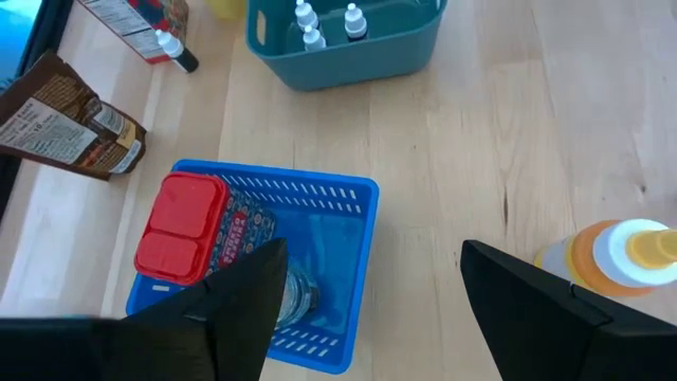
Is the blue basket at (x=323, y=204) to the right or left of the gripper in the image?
Left

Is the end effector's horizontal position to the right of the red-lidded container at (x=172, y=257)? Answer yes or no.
Yes

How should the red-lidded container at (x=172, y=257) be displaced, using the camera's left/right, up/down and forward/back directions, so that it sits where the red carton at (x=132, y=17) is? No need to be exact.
94 millimetres to the left, then 198 millimetres up, then 114 millimetres forward

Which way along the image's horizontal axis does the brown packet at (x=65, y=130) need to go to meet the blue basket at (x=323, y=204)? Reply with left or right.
Right

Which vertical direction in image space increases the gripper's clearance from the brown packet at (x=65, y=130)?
Down

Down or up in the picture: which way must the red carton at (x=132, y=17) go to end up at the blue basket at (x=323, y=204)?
Down

